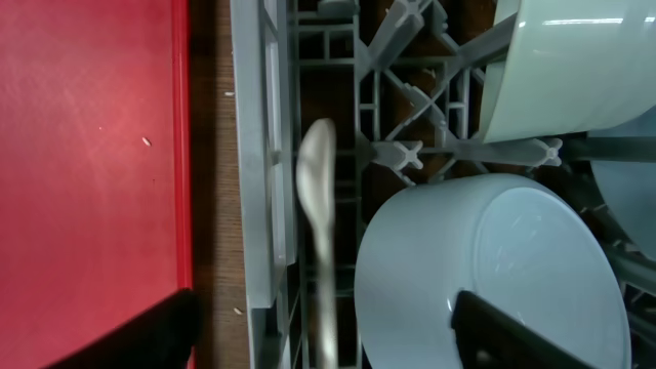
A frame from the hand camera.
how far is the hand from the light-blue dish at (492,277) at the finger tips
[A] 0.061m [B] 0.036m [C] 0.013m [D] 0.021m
A
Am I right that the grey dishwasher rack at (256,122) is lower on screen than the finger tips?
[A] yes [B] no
B
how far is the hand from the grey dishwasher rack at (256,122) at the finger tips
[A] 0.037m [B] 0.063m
B
